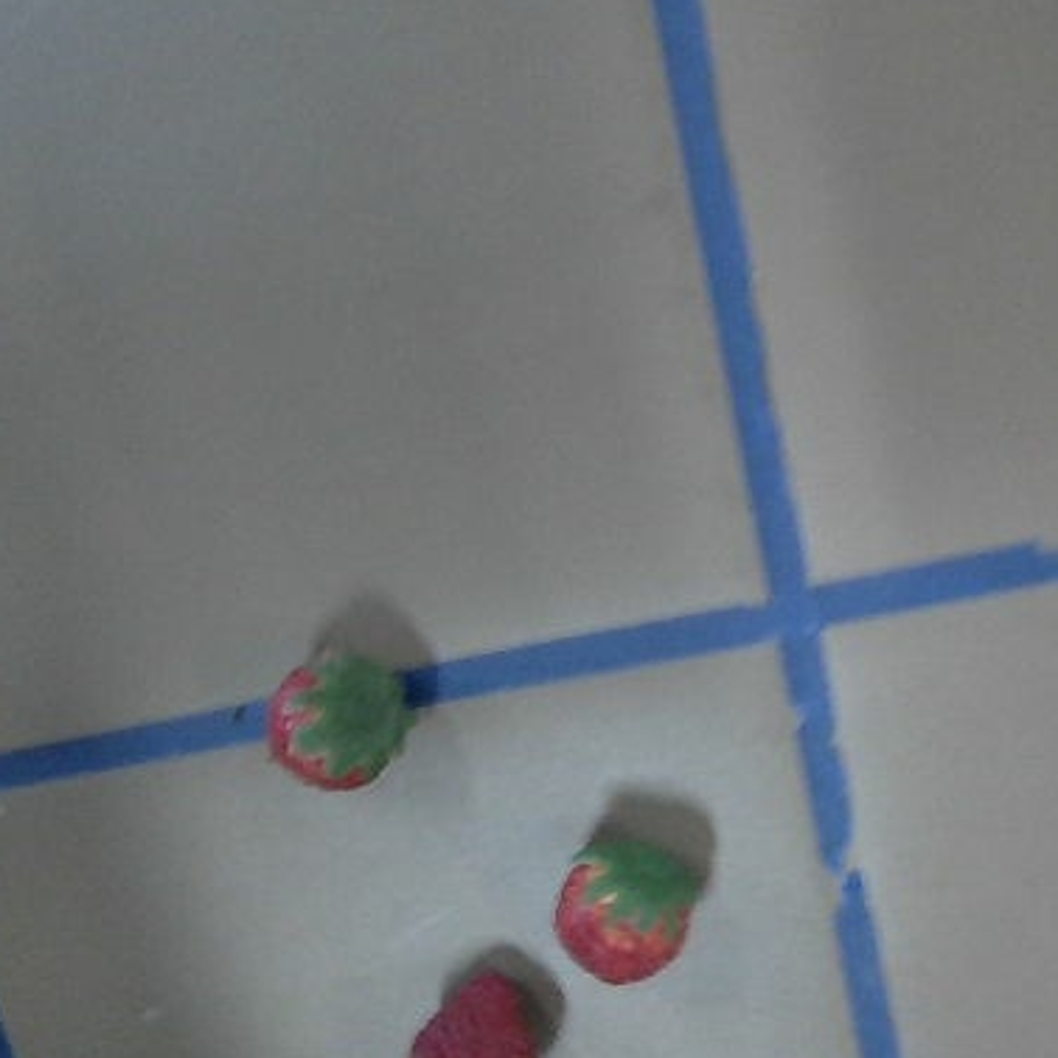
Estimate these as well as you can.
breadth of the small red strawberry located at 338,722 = 3.0 cm
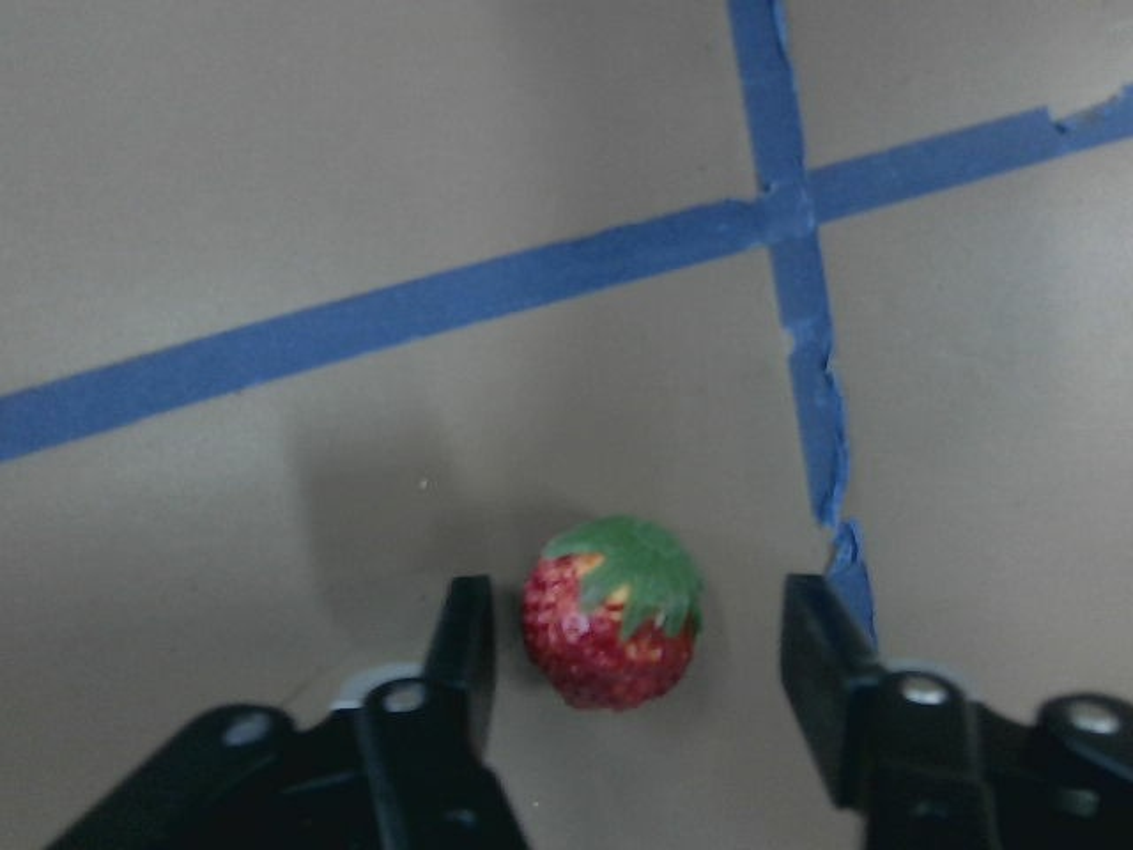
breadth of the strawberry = 3.0 cm
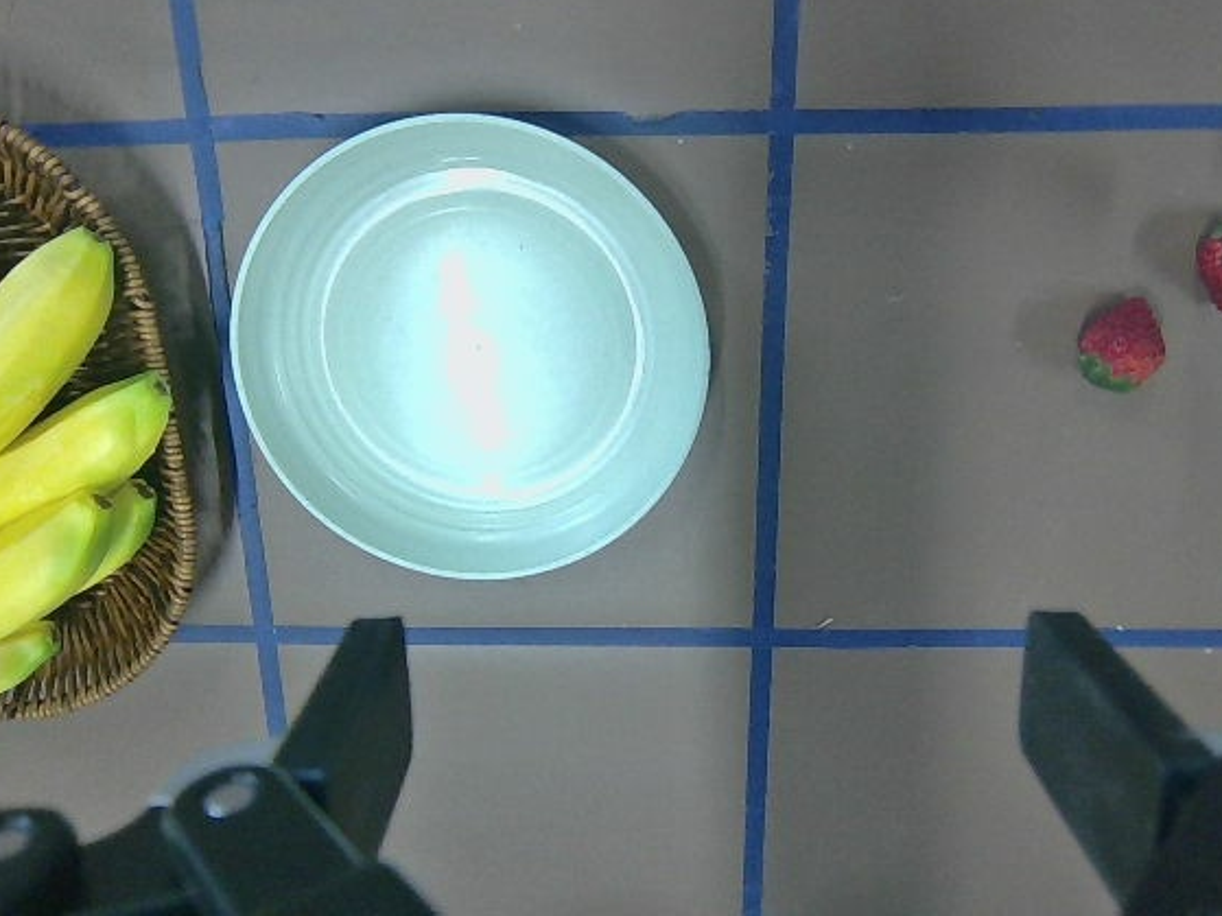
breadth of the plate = 19.4 cm
